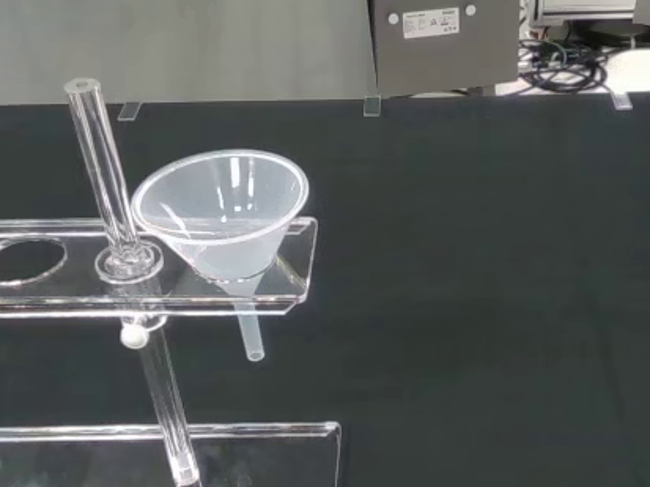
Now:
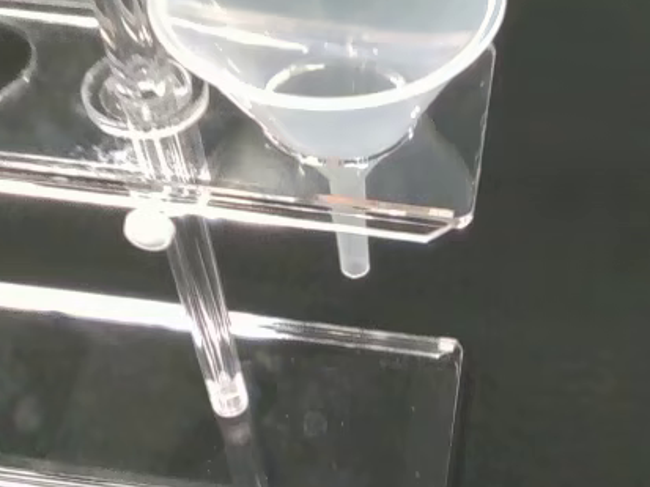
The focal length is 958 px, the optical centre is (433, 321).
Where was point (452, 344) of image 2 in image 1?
[334, 425]
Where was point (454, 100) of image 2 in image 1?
[295, 246]
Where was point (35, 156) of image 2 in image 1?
[69, 297]
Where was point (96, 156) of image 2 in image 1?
[103, 294]
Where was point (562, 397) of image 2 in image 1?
[410, 449]
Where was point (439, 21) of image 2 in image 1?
[279, 205]
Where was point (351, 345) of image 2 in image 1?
[267, 436]
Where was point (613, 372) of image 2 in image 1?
[443, 430]
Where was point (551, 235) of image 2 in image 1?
[399, 355]
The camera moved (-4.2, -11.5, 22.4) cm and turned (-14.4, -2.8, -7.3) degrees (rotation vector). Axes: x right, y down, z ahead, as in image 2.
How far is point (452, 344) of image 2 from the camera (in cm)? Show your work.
Match in image 1: (334, 425)
Lens distortion: small
Without the rotation = (334, 425) rotated by (14.4, 2.8, 7.3) degrees = (384, 173)
Disparity in y = 173 - 344 = -171 px
Pixels from centre = 173 - 321 = -148 px
Depth = (focal length * move down - pixels from centre * move ahead) / disparity = (958 * (-11.5) - (-148) * 22.4) / (-171) = (-11017 - (-3315.2)) / (-171) = -7701.8 / (-171) = 45.0 cm
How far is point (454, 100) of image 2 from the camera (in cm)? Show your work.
Match in image 1: (295, 246)
Lens distortion: small
Without the rotation = (295, 246) rotated by (14.4, 2.8, 7.3) degrees = (363, -20)
Disparity in y = -20 - 100 = -120 px
Pixels from centre = -20 - 321 = -341 px
Depth = (focal length * move down - pixels from centre * move ahead) / disparity = (958 * (-11.5) - (-341) * 22.4) / (-120) = (-11017 - (-7638.4)) / (-120) = -3378.6 / (-120) = 28.2 cm
